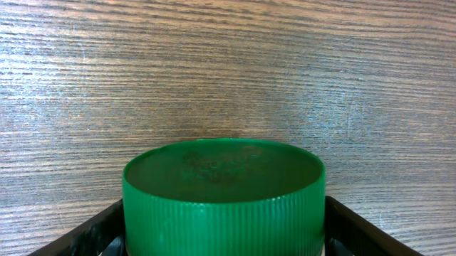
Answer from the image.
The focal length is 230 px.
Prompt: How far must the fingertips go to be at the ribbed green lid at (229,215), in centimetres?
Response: 4.0

